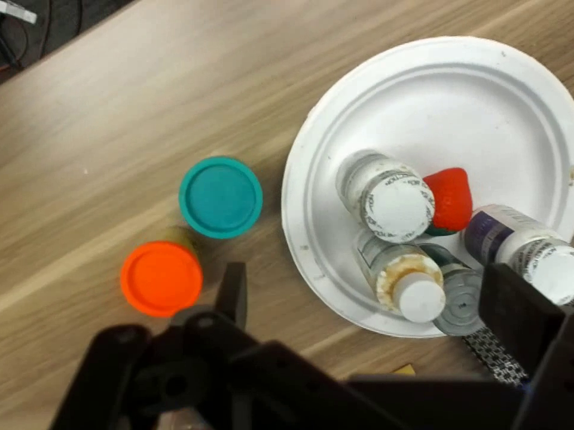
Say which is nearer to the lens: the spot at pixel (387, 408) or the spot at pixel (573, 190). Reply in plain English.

The spot at pixel (387, 408) is closest.

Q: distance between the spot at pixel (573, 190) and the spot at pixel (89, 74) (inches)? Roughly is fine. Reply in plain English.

approx 14 inches

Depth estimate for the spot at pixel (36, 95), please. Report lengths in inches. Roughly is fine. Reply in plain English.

Depth: 12 inches.

